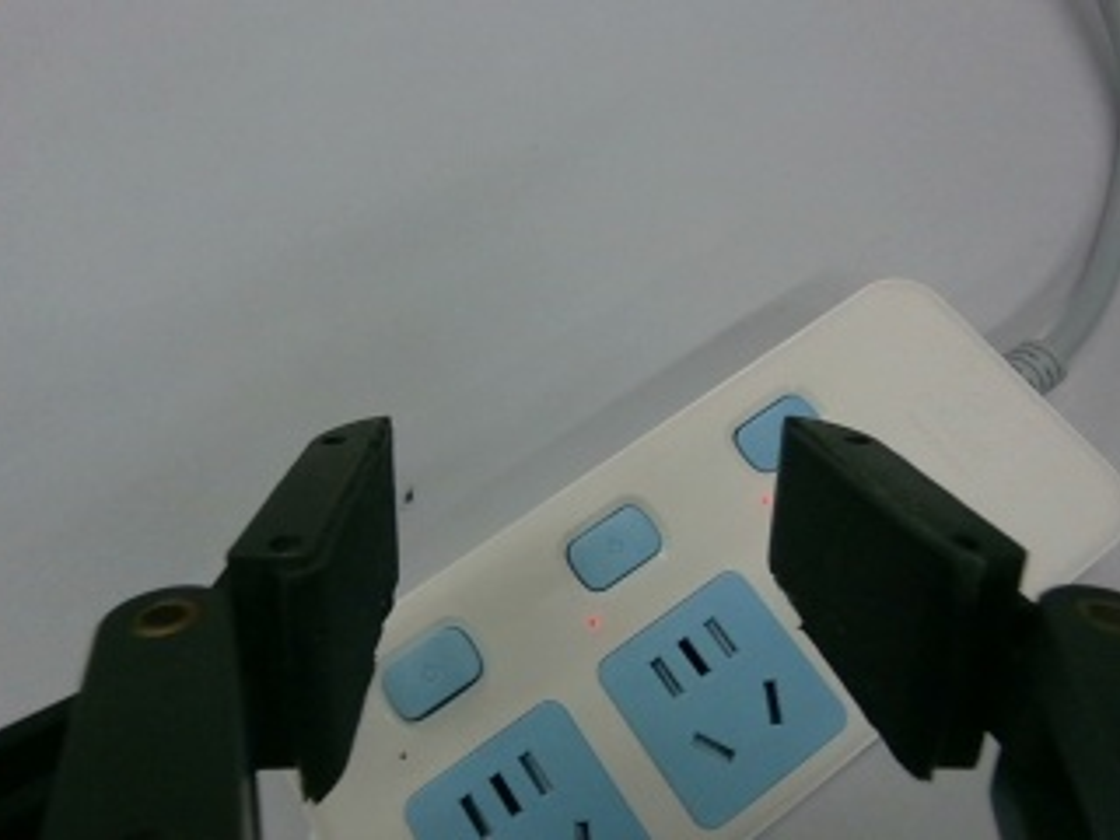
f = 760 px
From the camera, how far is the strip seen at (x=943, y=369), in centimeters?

16 cm.

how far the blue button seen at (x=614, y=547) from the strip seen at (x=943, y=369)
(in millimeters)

80 mm.

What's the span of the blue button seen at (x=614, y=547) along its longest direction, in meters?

0.02 m.

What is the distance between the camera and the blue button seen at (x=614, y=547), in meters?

0.15 m.

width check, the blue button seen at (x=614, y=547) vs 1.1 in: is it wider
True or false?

False.

